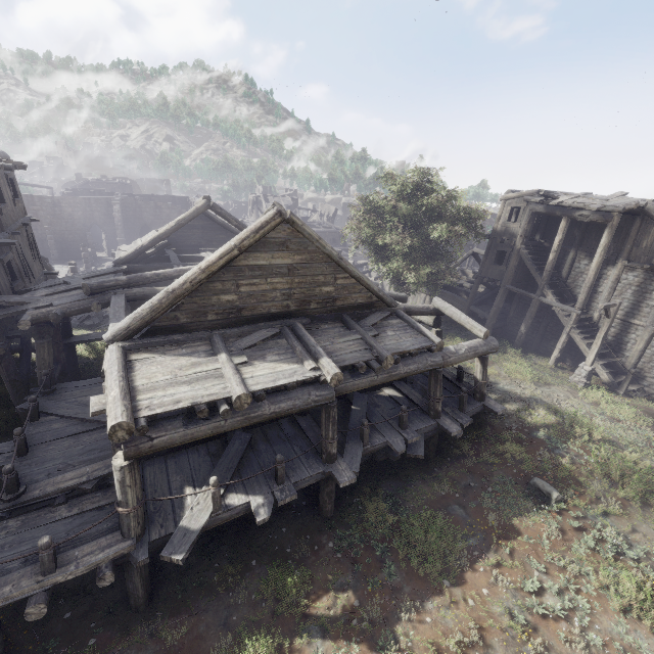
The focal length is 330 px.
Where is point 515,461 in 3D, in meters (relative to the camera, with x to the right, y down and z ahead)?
(6.30, 4.49, 10.92)

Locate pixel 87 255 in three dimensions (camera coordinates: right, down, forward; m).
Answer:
(-22.81, -6.76, 31.12)

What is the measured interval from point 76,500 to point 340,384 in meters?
6.58

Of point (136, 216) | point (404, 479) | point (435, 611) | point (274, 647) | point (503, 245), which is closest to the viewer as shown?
point (274, 647)

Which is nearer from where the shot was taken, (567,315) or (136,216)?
(567,315)

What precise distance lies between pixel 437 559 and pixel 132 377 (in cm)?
825

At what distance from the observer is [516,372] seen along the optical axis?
1683 cm

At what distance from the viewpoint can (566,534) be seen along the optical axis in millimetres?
8359

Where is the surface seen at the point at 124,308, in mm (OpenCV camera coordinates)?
(-6213, -579, 10016)

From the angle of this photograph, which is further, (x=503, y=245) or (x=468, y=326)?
(x=503, y=245)

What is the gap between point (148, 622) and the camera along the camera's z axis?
6.82 meters

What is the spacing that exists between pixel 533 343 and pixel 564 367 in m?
2.90

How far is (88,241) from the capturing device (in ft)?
119

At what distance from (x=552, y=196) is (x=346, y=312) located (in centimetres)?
1610

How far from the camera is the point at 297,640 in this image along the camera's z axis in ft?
21.5

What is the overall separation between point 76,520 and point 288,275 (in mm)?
7382

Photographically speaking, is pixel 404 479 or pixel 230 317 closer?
pixel 230 317

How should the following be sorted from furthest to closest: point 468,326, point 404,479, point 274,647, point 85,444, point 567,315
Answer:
point 567,315 > point 468,326 > point 404,479 > point 85,444 > point 274,647

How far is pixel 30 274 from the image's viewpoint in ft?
49.9

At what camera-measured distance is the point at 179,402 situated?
6.58 metres

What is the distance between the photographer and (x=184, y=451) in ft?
28.8

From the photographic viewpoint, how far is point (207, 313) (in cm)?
851

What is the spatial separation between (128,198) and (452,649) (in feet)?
154
